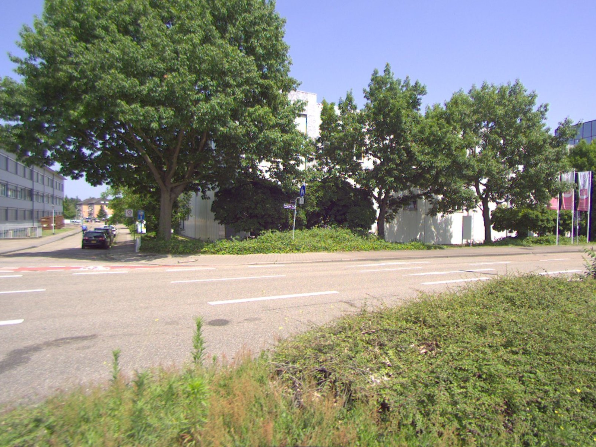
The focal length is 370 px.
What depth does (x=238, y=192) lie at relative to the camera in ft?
81.7

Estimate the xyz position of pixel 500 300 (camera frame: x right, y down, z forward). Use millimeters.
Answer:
(2017, 736, 3599)

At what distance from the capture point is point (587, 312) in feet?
11.3

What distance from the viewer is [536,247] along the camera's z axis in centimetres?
2662

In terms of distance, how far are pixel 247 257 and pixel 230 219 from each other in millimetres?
9222

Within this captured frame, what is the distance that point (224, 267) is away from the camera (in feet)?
43.7

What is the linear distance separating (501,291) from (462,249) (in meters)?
21.1

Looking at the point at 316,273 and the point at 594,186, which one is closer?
the point at 316,273

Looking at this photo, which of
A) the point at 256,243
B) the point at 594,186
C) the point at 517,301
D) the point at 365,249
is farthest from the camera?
the point at 594,186

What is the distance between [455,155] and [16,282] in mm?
21889

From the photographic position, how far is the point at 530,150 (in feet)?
94.9

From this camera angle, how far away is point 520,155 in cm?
2882

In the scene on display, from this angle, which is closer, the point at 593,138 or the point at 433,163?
the point at 433,163

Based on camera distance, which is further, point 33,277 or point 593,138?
point 593,138

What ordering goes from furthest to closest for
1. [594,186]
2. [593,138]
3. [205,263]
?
[593,138], [594,186], [205,263]

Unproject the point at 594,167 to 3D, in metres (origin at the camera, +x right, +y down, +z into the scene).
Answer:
(31.85, -5.76, 38.82)

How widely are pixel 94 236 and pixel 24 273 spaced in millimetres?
19773

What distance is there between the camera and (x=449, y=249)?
22602 mm

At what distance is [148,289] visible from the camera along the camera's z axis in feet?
27.4

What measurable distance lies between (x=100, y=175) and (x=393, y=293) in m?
22.4

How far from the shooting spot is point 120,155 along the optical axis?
21830 mm

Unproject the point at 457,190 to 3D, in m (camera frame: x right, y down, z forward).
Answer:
(12.33, -2.43, 28.18)

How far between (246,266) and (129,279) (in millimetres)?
4471
